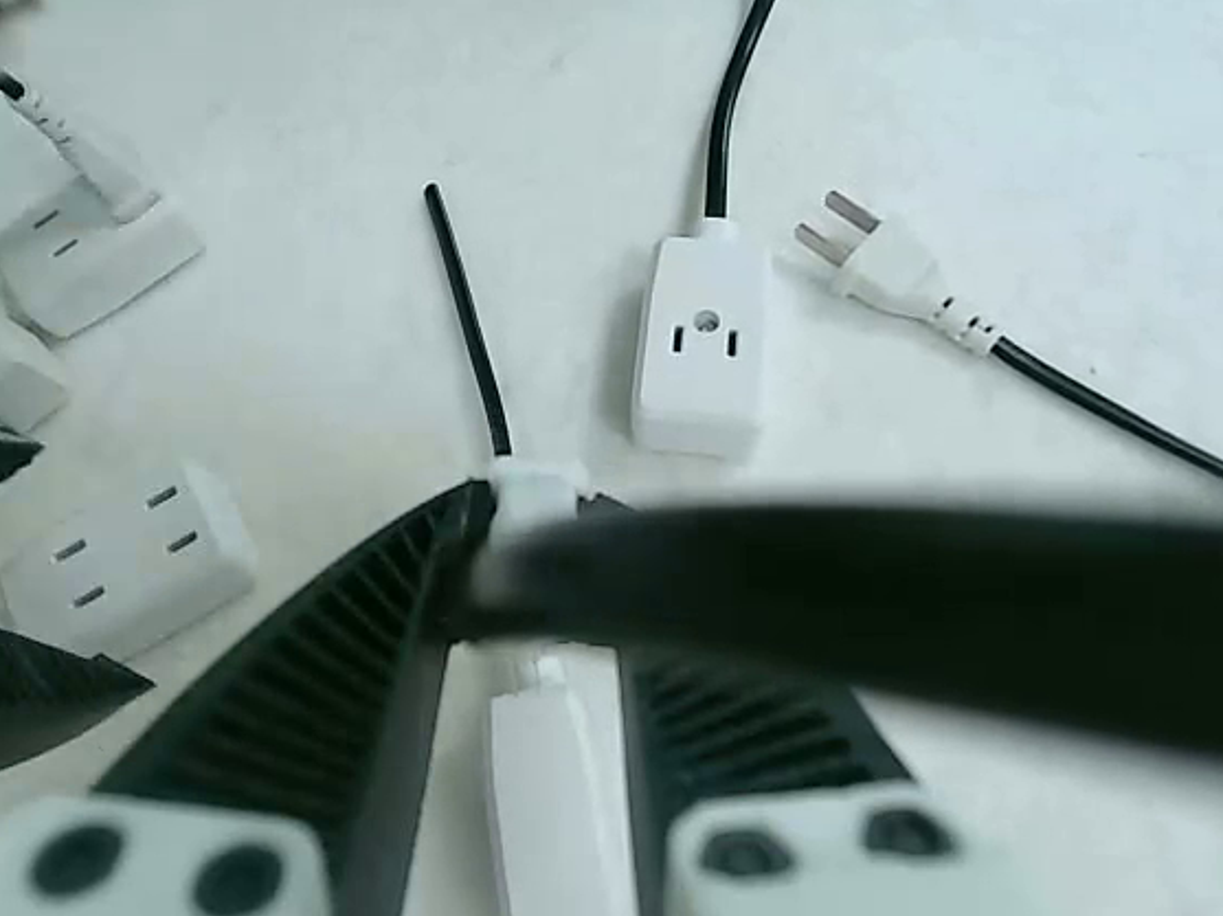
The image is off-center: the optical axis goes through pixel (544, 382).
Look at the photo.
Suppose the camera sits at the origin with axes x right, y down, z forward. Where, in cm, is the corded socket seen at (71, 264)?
(-11.5, -2.8, 24.3)

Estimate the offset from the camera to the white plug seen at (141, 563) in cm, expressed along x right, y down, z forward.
(-8.8, 3.9, 21.8)

